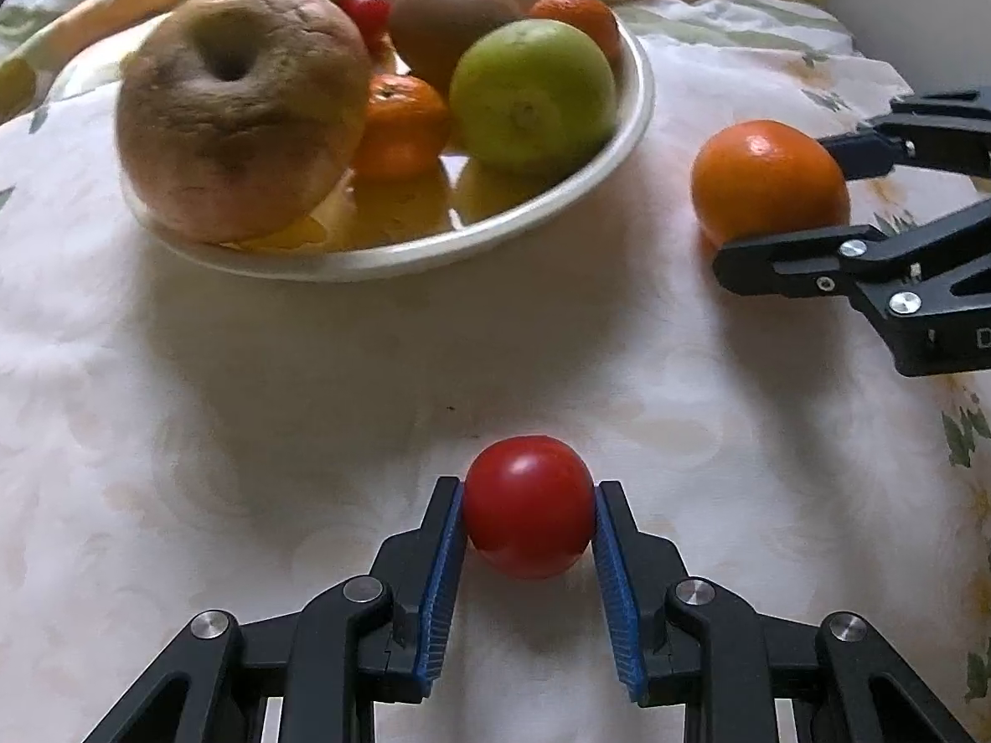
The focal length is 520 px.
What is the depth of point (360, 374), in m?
0.142
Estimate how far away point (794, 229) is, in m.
0.139
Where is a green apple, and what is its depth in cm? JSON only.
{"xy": [534, 97], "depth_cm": 13.5}
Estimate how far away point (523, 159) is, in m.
0.149
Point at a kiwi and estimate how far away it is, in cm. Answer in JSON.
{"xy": [455, 22], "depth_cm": 15.8}
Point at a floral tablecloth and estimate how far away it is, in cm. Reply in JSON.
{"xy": [199, 453], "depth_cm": 12.7}
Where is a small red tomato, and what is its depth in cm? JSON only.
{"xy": [530, 517], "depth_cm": 10.4}
